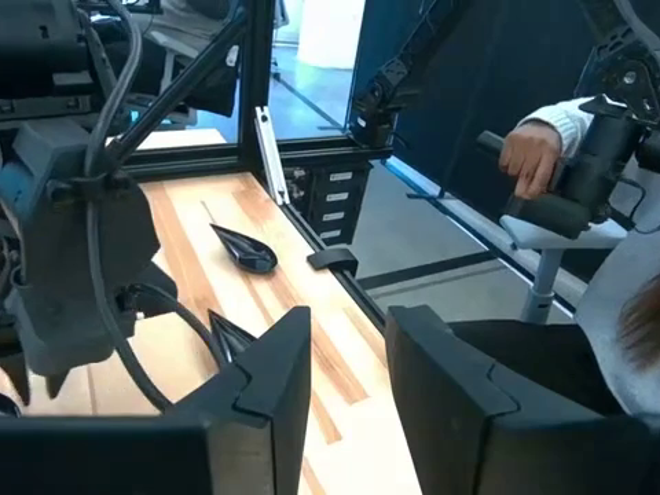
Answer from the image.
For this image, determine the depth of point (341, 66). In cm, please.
373.8 cm

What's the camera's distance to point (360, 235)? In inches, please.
85.5 in

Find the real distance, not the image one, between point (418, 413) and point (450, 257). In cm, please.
211.5 cm

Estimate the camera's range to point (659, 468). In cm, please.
3.7 cm

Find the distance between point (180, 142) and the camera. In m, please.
0.751 m

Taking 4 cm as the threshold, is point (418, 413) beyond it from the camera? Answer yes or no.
Yes

